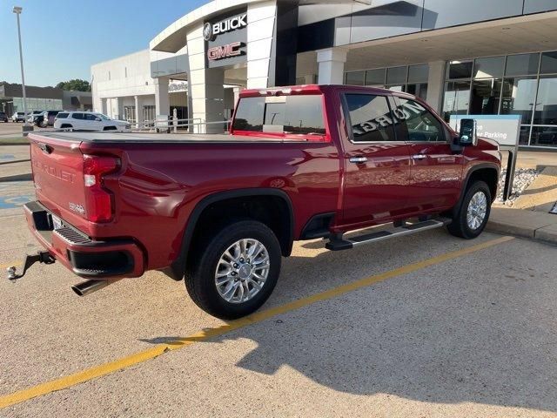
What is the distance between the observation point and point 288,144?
3848 millimetres

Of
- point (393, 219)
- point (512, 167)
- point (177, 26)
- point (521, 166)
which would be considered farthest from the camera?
point (177, 26)

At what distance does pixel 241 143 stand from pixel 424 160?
2585 millimetres

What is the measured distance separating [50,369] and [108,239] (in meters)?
0.96

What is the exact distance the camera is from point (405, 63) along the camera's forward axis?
2025 centimetres

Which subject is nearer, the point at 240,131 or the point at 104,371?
the point at 104,371

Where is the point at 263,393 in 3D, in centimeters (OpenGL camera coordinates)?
(-10, -116, -281)

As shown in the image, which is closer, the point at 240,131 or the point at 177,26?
the point at 240,131

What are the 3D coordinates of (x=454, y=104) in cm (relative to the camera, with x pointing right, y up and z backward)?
(759, 448, -1923)

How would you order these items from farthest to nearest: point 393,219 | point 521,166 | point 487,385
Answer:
point 521,166, point 393,219, point 487,385

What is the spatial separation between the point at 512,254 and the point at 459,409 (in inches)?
141

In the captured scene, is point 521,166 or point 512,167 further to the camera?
point 521,166

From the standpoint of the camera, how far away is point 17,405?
2.64 m

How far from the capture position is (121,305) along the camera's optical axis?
399 centimetres

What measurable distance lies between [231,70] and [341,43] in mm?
13398

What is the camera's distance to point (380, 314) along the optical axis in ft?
12.8

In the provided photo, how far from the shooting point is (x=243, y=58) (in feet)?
55.0

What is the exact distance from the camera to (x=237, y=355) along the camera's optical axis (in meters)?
3.24

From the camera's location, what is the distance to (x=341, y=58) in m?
15.2

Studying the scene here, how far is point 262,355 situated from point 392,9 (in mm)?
12102

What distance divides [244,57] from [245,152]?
1411 cm

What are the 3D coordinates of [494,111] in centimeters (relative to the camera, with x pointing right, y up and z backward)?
(866, 389, -1788)

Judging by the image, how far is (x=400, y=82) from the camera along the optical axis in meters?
21.4
